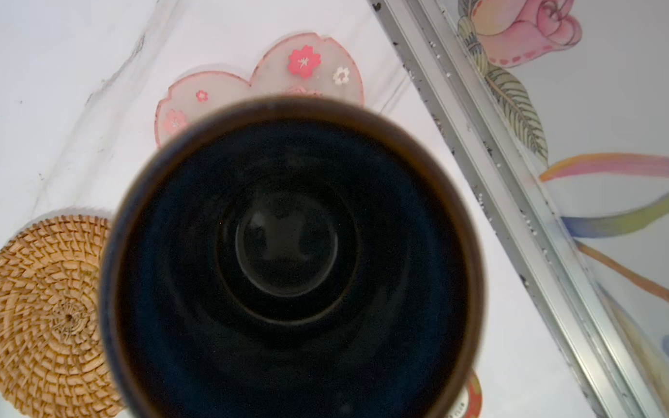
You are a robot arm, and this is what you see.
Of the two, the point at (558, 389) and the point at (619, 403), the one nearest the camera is the point at (558, 389).
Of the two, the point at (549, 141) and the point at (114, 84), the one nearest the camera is the point at (114, 84).
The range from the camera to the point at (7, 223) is 158 mm.
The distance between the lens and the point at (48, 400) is 149 mm.
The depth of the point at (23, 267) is 152 mm.
